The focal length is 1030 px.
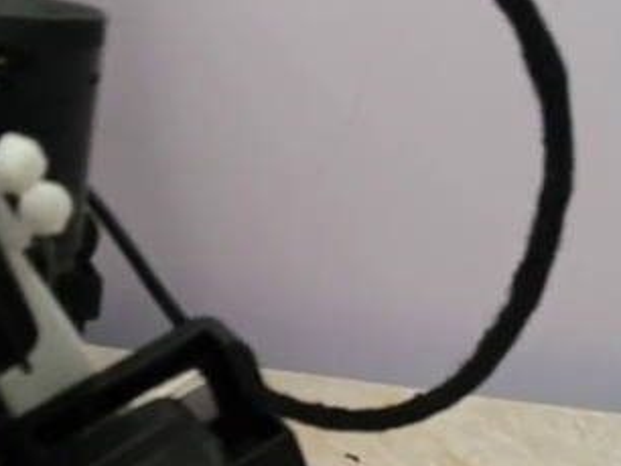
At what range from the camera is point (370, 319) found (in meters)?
0.788

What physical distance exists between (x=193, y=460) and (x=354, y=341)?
642 mm

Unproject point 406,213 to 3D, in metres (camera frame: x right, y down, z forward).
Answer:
(0.070, -0.014, 0.747)

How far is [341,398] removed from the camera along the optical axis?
2.389 ft

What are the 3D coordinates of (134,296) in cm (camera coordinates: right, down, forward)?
(-12.7, 4.6, 74.2)

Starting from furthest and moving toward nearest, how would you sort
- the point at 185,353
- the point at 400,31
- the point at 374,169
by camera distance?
1. the point at 374,169
2. the point at 400,31
3. the point at 185,353

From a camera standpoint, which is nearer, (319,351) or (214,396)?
(214,396)

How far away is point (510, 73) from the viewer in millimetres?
703

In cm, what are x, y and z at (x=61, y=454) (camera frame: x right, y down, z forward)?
(-4.1, 3.7, 16.7)

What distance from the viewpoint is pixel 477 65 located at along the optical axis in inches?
27.43

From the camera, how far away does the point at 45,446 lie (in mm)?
176

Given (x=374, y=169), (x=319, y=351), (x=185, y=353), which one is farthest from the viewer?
(x=319, y=351)

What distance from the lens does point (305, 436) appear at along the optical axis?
677 millimetres

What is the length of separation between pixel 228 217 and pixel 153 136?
8.2 centimetres

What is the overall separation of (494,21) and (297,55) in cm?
13.4

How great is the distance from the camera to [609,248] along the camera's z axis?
78.6 centimetres

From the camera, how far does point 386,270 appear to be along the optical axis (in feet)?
2.521

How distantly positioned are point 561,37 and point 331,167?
182mm

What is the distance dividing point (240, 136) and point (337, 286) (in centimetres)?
14.3

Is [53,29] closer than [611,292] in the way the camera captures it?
Yes

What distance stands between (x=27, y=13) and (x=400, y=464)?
0.513 m

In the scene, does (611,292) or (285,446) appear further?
(611,292)

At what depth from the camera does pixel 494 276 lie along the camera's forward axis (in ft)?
2.571
